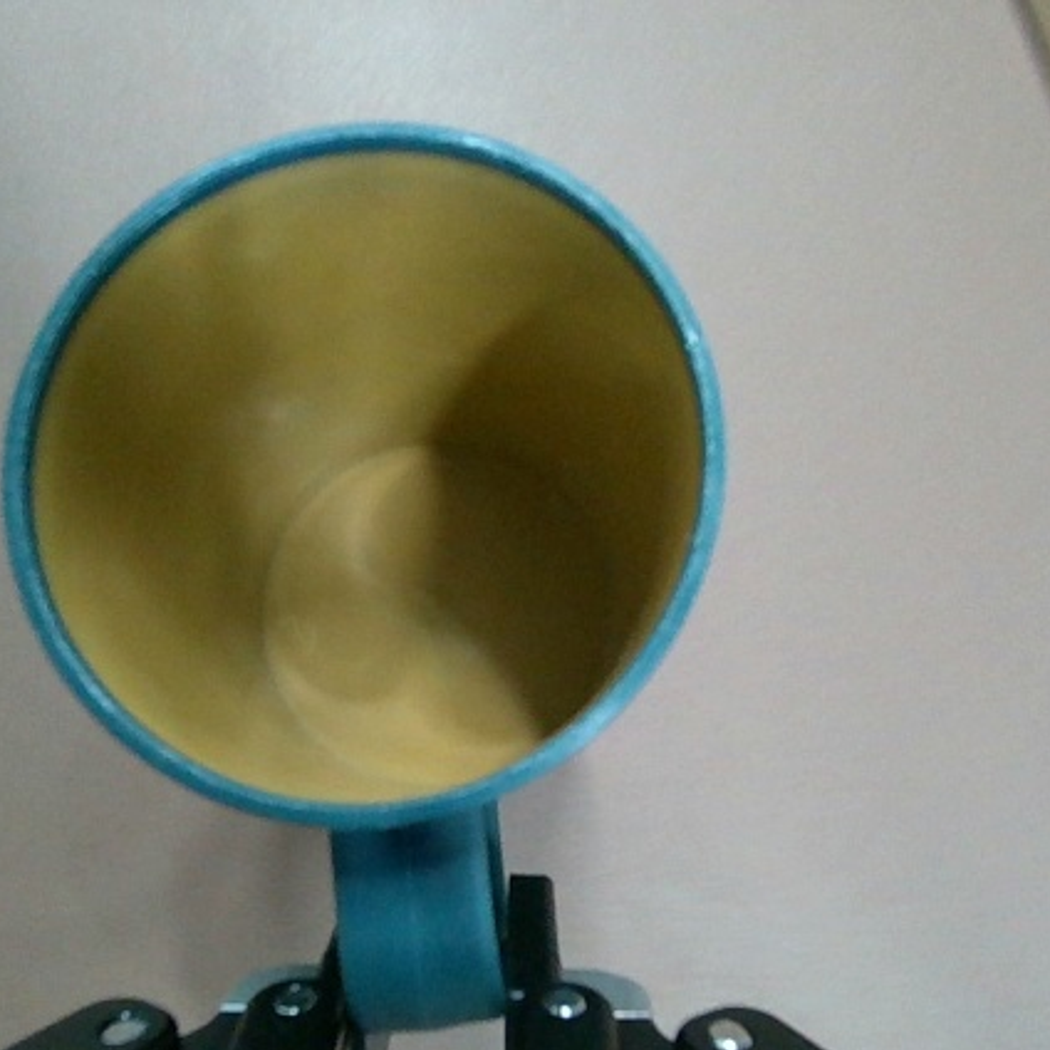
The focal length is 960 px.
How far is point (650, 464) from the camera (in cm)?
14.6
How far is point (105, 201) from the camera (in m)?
0.249
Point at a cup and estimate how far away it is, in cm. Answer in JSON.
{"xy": [365, 446], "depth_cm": 18.7}
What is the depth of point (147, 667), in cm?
12.4
